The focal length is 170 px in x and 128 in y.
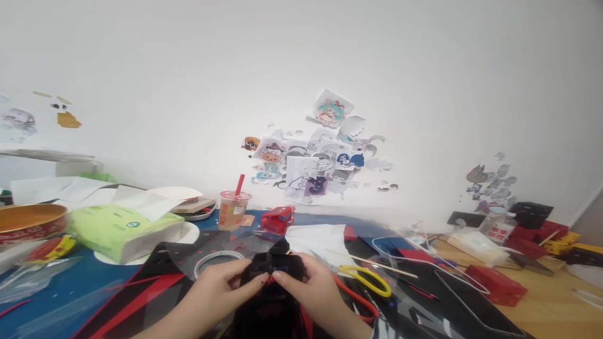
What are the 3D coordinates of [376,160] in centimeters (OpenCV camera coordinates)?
(30.0, -4.7, 68.7)

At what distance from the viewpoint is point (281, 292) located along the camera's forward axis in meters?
0.223

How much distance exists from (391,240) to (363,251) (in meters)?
0.189

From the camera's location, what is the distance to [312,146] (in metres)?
0.636

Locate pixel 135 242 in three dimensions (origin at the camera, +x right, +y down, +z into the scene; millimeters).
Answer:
(-302, 178, 299)

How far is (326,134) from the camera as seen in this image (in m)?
0.635

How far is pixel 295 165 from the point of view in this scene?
0.642 metres

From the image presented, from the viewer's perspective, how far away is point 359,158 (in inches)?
25.94

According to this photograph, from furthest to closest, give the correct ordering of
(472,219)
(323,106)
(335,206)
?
(472,219) → (335,206) → (323,106)

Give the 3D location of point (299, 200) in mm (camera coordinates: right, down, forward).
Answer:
(-10, 171, 687)

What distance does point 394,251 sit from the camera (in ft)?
1.602

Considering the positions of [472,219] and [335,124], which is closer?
[335,124]

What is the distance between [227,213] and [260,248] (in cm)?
15.5

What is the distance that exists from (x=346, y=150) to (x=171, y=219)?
592 millimetres

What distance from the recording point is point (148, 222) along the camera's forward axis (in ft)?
1.077

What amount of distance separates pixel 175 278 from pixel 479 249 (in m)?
0.977

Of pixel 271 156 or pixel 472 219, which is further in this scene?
pixel 472 219

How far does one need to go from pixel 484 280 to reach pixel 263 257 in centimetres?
60.9

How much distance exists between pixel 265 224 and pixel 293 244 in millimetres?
120

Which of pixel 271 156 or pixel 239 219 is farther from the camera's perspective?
pixel 271 156

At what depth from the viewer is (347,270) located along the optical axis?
13.95 inches

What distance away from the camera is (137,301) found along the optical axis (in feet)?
0.796

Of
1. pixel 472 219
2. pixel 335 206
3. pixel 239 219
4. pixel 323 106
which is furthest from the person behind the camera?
pixel 472 219
